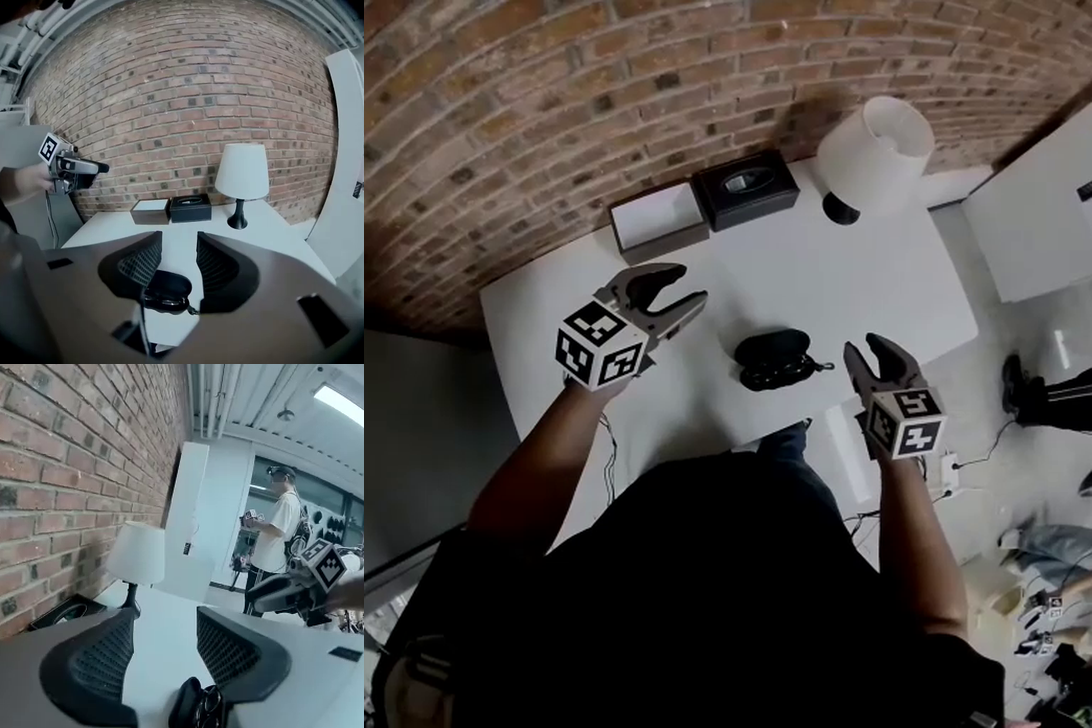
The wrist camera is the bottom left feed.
**Question:** i need the depth for the surface at (x=172, y=442)
A) 1.81 m
B) 1.23 m
**Answer:** B) 1.23 m

**Question:** i need the depth for the surface at (x=172, y=554)
A) 3.09 m
B) 1.71 m
**Answer:** B) 1.71 m

**Question:** i need the depth for the surface at (x=97, y=447)
A) 0.38 m
B) 0.24 m
**Answer:** A) 0.38 m

